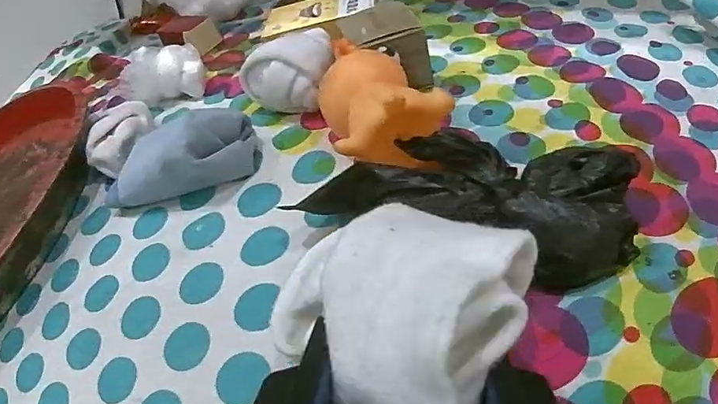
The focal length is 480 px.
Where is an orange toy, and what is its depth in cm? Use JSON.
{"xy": [380, 117], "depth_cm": 20.2}
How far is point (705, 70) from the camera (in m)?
0.253
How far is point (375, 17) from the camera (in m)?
0.271
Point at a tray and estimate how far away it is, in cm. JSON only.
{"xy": [18, 145], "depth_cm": 38.1}
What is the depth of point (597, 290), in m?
0.173
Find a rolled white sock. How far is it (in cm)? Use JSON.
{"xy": [420, 310], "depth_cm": 9.6}
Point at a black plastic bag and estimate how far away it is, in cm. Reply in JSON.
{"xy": [522, 208], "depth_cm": 16.6}
